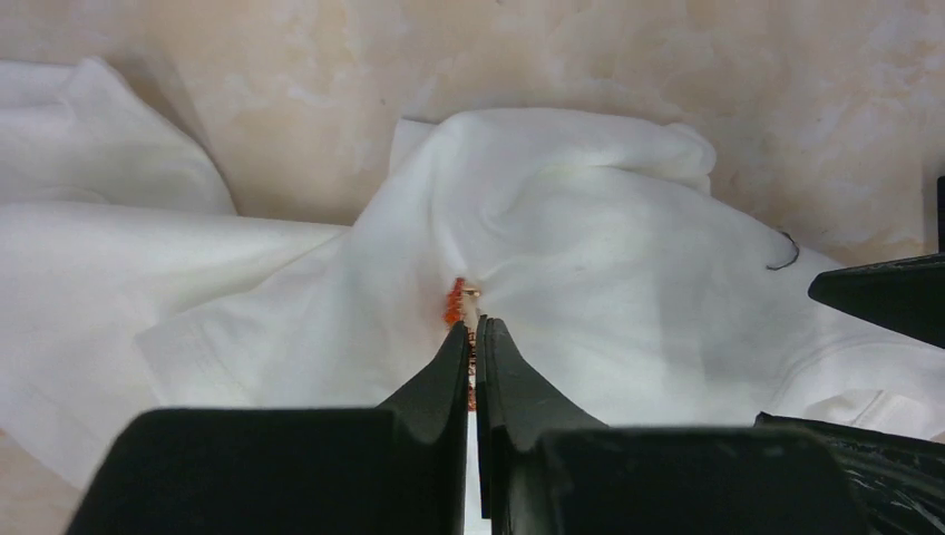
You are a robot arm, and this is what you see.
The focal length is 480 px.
Tell me the along-axis distance from the gripper's tips to the garment at x=185, y=305. (Unit: centimeters) Answer: 2.3
What's the horizontal offset of the garment at x=185, y=305 from the tool tip in this view? (Unit: centimeters) Positive means right. Answer: -11.1
